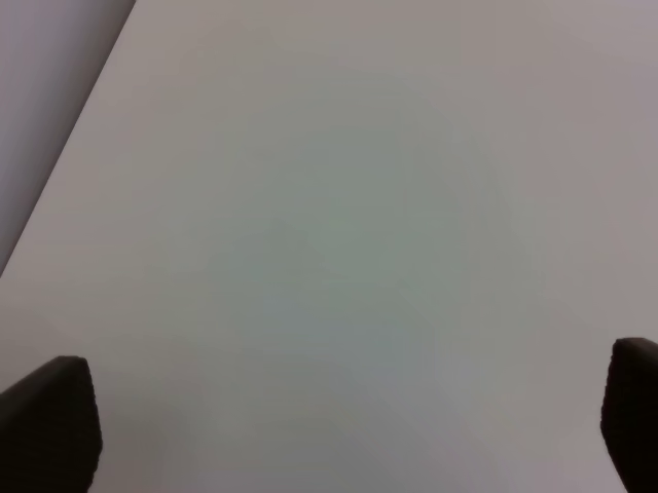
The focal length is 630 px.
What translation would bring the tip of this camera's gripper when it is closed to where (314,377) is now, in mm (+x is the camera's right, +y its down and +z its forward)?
(-14, 48, 245)

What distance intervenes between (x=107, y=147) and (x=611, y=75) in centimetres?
37.8

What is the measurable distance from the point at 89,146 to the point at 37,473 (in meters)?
0.39

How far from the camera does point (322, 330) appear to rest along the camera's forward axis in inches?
14.96

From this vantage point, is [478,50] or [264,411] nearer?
[264,411]

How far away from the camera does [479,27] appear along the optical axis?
50.8 cm

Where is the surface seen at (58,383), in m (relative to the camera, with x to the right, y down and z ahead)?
(-0.045, 0.023, 0.105)

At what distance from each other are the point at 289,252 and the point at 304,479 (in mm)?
140

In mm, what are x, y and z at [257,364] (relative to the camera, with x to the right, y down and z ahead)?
(-44, 69, 370)

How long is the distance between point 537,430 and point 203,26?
0.39m

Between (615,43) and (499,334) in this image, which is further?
(615,43)

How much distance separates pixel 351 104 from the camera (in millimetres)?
469

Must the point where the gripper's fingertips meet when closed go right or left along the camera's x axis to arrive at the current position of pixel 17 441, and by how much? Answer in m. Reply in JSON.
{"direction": "left", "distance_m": 0.050}

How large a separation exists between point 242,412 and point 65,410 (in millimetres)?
258

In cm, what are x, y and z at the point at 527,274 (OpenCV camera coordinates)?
(12.3, 1.7, 39.7)

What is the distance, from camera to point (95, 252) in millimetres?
408

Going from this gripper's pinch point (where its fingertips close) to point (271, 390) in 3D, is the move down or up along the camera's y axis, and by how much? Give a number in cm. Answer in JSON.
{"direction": "down", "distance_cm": 5.5}

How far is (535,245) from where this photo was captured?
0.41 m

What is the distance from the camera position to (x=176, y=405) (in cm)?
35.8

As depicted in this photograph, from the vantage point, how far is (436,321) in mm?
382

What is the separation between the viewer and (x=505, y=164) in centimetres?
44.0

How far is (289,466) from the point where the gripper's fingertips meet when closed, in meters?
0.24

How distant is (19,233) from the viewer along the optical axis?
447mm

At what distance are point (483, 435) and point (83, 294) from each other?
0.25 meters
